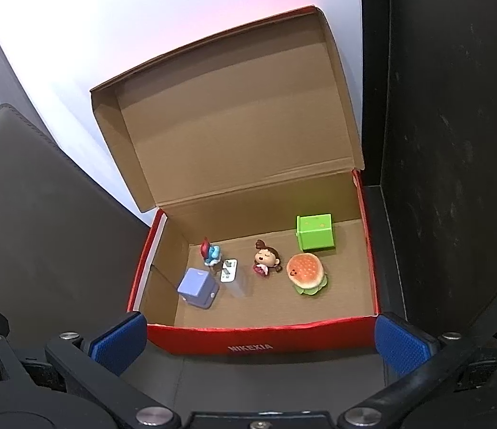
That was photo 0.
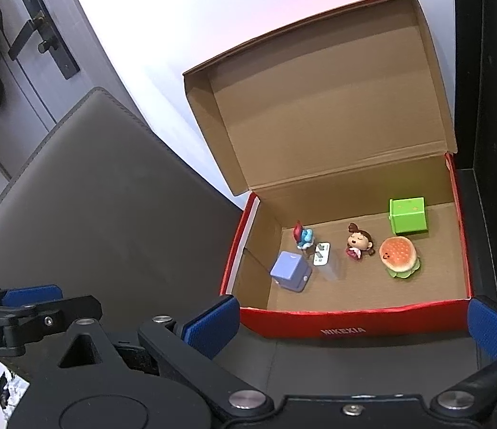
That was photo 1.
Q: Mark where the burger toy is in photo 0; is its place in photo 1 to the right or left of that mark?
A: right
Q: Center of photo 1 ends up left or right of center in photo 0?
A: left
